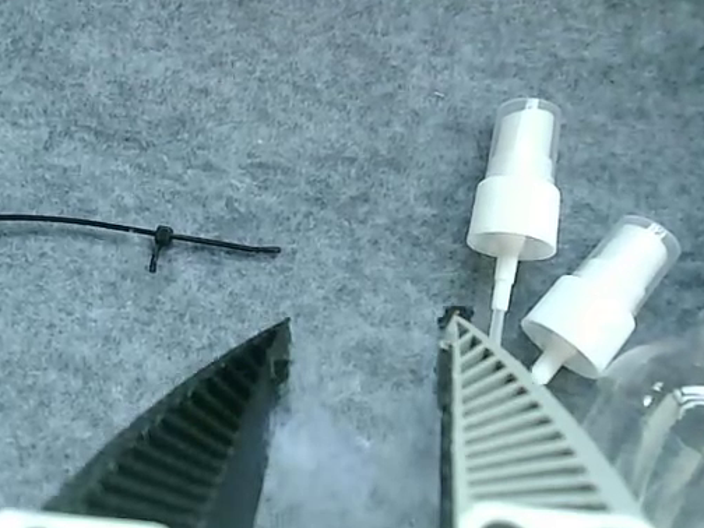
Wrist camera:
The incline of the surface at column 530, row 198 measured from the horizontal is 10 degrees.
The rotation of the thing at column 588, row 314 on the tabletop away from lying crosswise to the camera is 50 degrees.
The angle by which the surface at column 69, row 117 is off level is 0 degrees.
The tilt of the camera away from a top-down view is 11 degrees.
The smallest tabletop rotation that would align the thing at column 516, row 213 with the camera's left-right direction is 80 degrees.
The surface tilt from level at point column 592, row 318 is 7 degrees.
